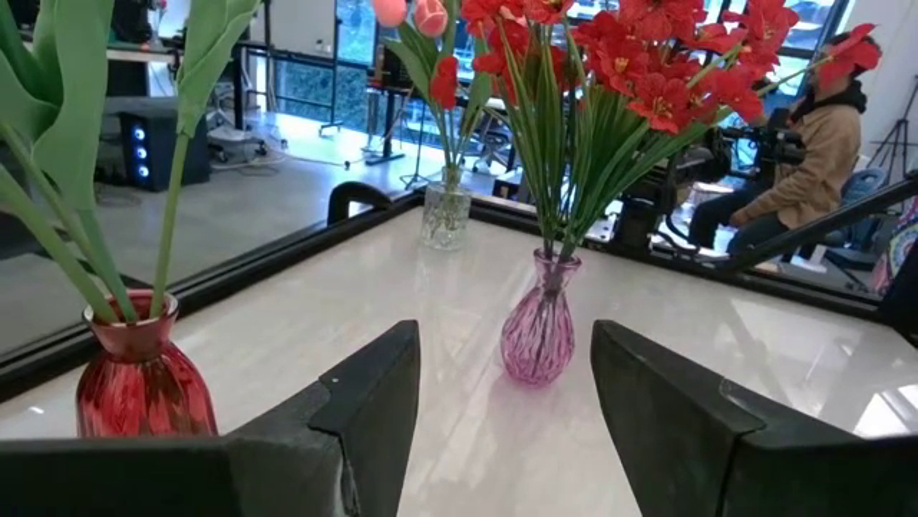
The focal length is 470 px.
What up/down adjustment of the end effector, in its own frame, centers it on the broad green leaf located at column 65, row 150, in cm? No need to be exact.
up by 4 cm

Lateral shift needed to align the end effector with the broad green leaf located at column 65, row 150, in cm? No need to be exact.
left by 16 cm

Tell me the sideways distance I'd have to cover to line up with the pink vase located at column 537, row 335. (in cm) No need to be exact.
right by 5 cm

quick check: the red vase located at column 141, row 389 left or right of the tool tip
left

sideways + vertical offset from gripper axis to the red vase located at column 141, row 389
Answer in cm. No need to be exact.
left by 16 cm, then down by 7 cm

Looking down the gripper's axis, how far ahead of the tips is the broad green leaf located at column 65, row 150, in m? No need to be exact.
approx. 0.09 m

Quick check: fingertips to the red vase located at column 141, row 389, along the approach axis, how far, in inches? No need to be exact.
approx. 3 in

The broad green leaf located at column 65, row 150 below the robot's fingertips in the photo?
no

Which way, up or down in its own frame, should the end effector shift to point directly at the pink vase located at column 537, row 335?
down

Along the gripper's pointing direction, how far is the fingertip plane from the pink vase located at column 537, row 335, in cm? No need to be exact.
approx. 23 cm

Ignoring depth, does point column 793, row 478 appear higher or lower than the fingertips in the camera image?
lower

